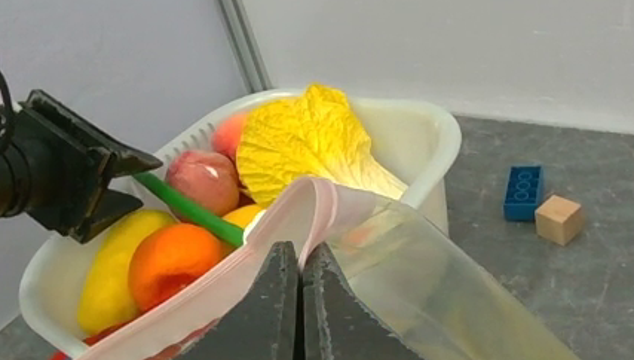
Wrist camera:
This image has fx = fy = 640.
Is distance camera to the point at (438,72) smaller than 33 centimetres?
No.
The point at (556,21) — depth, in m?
The depth is 0.703 metres.
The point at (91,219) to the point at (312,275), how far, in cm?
Roughly 43.5 centimetres in a straight line.
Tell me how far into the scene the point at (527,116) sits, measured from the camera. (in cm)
Estimated at 77.3 centimetres.
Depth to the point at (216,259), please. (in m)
0.495 metres or so.
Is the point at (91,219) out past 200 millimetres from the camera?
Yes.
